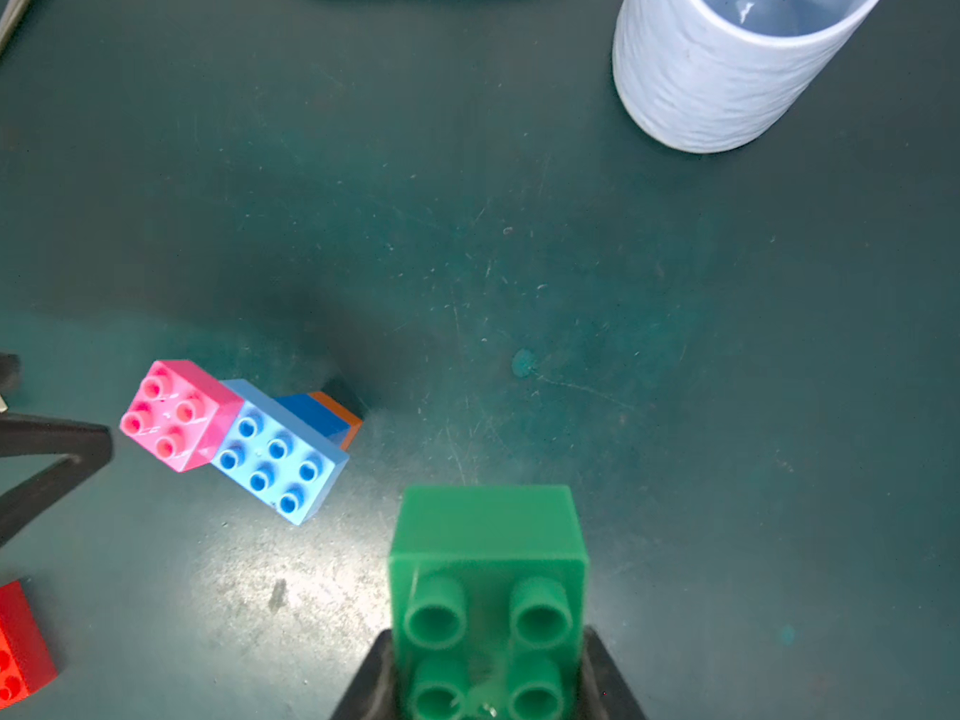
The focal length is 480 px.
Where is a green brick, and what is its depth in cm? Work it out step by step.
Location: (489, 550)
Endpoints: (396, 654), (579, 654)
Span in pixels = 579 - 396 = 183 px
Actual span ≈ 3.0 cm
Distance = focal length × actual span / span in pixels = 480 × 3.0 / 183 = 7.9 cm
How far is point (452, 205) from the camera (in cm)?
28.7
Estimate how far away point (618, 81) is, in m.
0.268
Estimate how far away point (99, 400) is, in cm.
30.9
